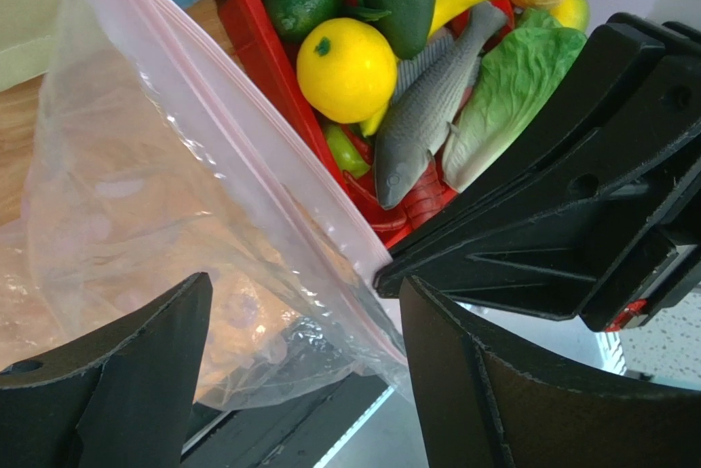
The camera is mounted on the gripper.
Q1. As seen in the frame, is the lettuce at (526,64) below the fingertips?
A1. no

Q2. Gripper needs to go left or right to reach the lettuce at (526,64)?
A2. right

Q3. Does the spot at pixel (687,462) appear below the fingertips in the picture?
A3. yes

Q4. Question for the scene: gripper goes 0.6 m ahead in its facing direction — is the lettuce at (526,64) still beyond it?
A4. no

